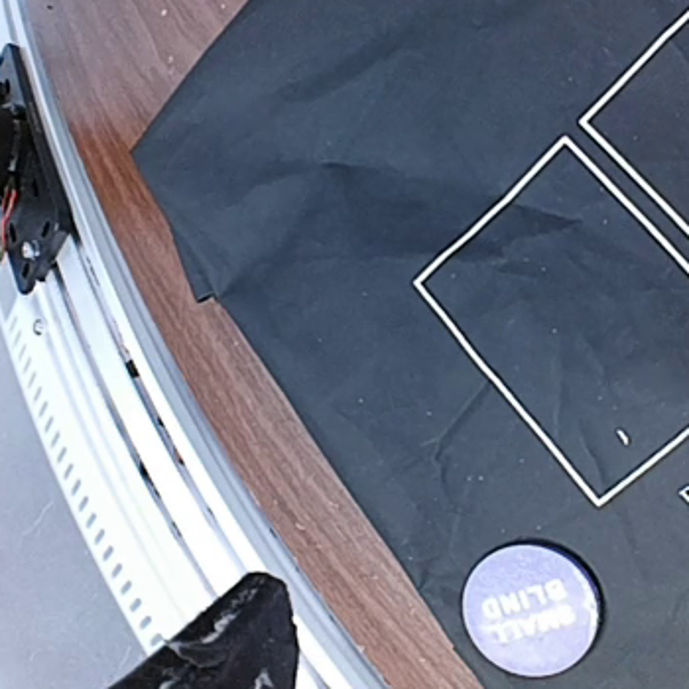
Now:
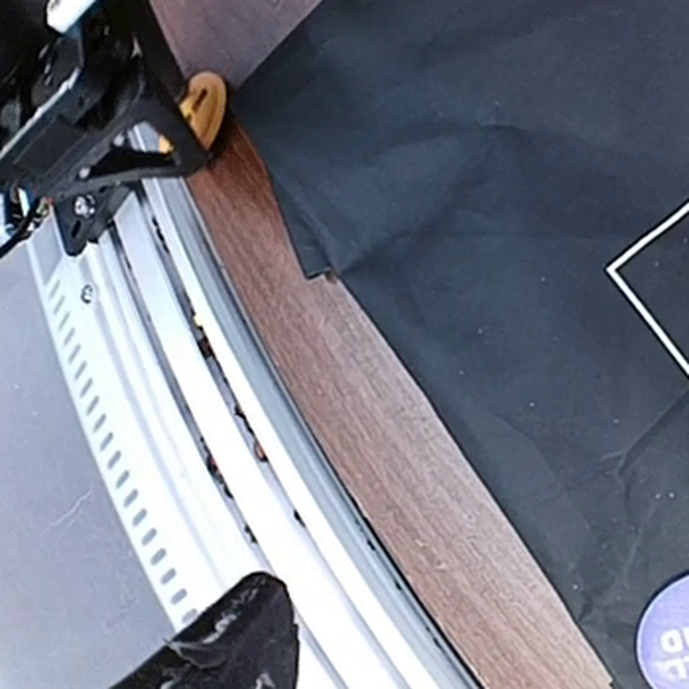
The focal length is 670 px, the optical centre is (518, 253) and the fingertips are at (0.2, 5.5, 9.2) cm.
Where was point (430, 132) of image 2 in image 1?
[279, 172]
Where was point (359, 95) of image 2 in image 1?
[225, 143]
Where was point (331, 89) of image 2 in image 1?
[205, 140]
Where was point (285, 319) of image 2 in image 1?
[187, 340]
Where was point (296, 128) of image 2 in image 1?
[180, 175]
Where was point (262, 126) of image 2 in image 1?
[156, 175]
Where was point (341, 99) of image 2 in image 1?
[212, 148]
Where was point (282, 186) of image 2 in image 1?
[173, 225]
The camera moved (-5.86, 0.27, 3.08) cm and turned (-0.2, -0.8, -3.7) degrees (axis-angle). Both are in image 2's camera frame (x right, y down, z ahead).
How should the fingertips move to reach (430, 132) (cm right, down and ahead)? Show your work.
Match in image 1: (279, 172)
Lens distortion: too large to triangulate
Depth ≈ 22.2 cm
Right of the camera = (x − centre x) × depth ÷ focal length = (430 − 518) × 22.2 ÷ 670 = -2.9 cm
Down from the camera = (y − centre y) × depth ÷ focal length = (132 − 253) × 22.2 ÷ 670 = -4.0 cm
From the fingertips = (right, down, depth) − fingertips = (-2.9, -4.0, 22.2) − (0.2, 5.5, 9.2) = (-3.1, -9.5, 13.0) cm
If I closed now, would that point be between the fingertips? no
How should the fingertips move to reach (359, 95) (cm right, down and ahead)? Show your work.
Match in image 1: (225, 143)
Lens distortion: too large to triangulate
Depth ≈ 23.2 cm
Right of the camera ≈ -5.7 cm
Down from the camera ≈ -5.7 cm
From the fingertips = (right, down, depth) − fingertips = (-5.7, -5.7, 23.2) − (0.2, 5.5, 9.2) = (-5.9, -11.2, 14.0) cm
If I closed now, would that point be between the fingertips? no
